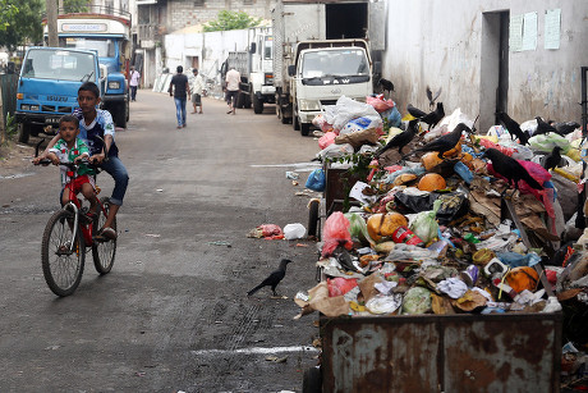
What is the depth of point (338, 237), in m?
5.328
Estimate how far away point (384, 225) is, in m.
5.523
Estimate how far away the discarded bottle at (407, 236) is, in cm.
539.1
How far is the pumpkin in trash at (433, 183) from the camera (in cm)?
652.3
